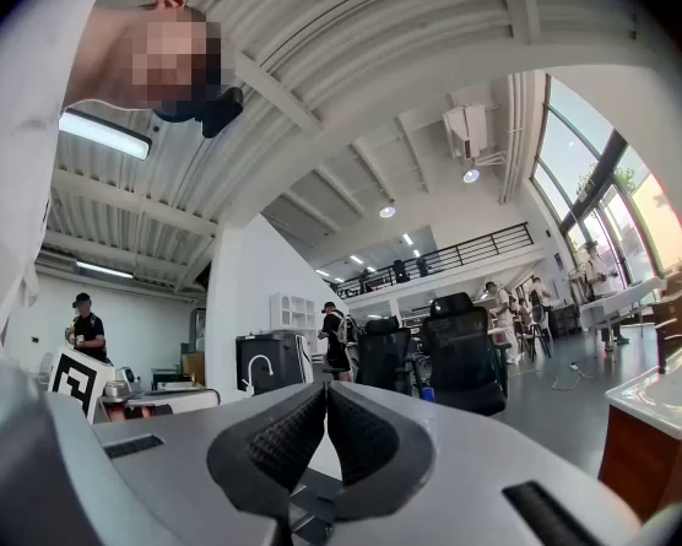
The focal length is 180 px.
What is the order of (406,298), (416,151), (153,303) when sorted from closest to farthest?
(153,303)
(416,151)
(406,298)

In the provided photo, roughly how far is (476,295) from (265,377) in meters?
7.654

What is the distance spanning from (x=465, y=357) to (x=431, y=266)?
18.379ft

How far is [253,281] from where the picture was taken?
295.6 cm

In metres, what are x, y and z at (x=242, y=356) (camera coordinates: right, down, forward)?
(-0.995, 0.837, 1.604)

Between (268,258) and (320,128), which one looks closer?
(320,128)

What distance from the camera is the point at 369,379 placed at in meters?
1.498

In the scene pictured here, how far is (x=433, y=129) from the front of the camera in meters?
4.388

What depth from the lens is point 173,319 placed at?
3466mm

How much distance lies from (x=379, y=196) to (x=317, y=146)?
610.0cm

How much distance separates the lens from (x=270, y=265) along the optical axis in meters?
3.450

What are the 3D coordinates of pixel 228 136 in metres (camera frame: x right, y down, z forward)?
(-0.976, -1.257, 1.310)

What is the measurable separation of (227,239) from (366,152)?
5.026 m

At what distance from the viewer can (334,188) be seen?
6.289 meters

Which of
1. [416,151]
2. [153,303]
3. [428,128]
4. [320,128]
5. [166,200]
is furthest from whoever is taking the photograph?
[416,151]

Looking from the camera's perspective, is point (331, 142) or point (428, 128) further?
point (428, 128)

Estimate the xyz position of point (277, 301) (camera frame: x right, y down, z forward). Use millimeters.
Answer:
(-1132, 500, 3170)

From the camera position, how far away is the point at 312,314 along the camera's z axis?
12.448ft

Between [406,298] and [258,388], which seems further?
[406,298]

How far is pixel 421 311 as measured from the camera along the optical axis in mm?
7215

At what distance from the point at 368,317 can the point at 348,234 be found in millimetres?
3705

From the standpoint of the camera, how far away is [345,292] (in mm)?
7910

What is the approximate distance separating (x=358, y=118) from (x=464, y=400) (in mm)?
2017
